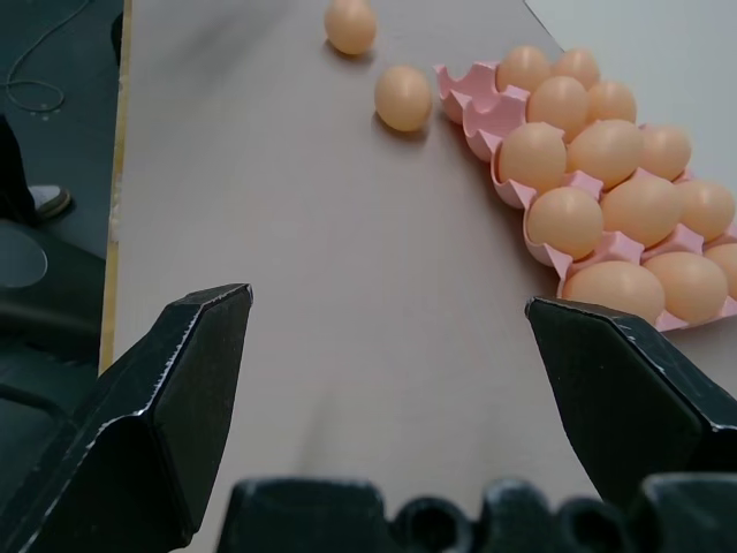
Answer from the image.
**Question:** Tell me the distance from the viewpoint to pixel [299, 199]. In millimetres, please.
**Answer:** Around 270 mm.

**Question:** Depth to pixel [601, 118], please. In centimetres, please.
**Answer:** Around 31.2 cm.

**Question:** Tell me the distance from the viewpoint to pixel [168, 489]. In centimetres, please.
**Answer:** Around 6.1 cm.

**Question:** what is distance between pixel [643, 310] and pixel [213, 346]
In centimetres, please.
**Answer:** Around 20.7 cm.

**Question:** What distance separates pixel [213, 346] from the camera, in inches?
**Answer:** Around 3.0 in.

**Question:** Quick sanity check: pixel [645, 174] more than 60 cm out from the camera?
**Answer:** No.

